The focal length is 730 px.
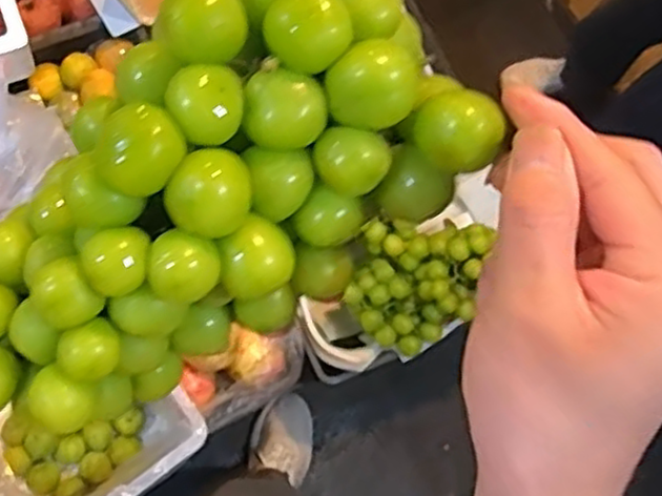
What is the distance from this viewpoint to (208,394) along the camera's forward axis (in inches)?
43.63

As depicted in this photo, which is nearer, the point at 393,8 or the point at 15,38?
the point at 393,8

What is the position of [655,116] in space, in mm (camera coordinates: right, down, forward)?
(518, -225, 1304)

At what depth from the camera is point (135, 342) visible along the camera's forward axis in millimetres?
284

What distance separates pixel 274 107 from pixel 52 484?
915 millimetres

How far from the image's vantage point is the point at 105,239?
0.831 feet

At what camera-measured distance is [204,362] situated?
108.7 cm

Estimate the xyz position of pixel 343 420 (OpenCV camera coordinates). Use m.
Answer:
(0.010, 0.319, 1.458)

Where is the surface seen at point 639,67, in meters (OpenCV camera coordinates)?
(0.498, -0.305, 1.298)

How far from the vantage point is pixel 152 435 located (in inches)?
41.67

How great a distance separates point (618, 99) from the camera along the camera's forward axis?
1340mm

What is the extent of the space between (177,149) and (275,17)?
0.059 metres

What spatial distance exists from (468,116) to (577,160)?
37 mm

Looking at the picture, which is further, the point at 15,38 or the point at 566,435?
the point at 15,38

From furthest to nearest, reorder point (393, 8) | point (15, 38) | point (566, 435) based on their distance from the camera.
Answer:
point (15, 38) > point (393, 8) > point (566, 435)

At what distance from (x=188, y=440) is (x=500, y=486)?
0.737 meters

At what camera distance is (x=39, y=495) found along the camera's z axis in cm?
99.8

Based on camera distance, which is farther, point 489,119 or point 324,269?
point 324,269

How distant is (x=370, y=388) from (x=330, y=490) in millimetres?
195

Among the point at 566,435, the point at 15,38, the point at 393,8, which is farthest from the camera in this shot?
the point at 15,38

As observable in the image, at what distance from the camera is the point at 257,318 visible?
303 mm

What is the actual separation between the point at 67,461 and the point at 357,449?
0.588 metres

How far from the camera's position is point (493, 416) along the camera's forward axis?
0.250 metres
